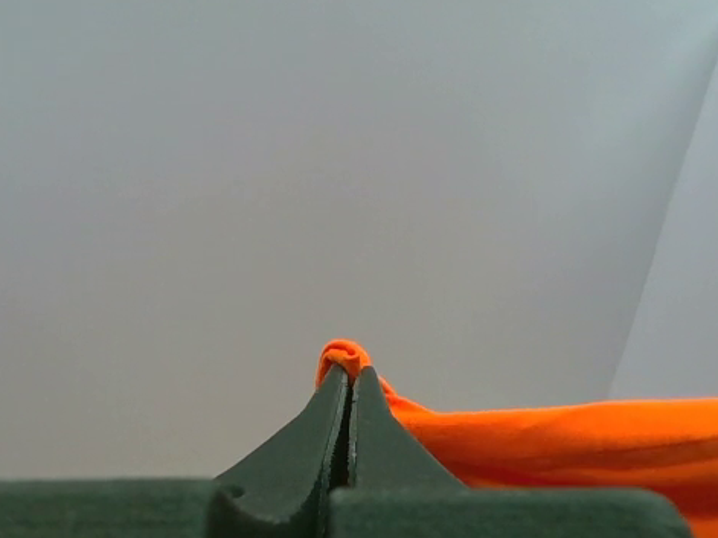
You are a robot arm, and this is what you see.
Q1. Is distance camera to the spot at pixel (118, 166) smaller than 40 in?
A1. yep

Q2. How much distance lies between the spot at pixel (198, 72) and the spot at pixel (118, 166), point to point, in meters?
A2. It comes to 0.133 m.

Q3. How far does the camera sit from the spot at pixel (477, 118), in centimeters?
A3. Around 80.3 cm.

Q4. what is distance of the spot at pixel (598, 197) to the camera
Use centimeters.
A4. The spot at pixel (598, 197) sits about 92.9 cm away.

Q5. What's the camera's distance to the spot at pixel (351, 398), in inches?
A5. Around 4.8 in.

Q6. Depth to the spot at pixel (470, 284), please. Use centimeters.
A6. Roughly 88.7 cm.

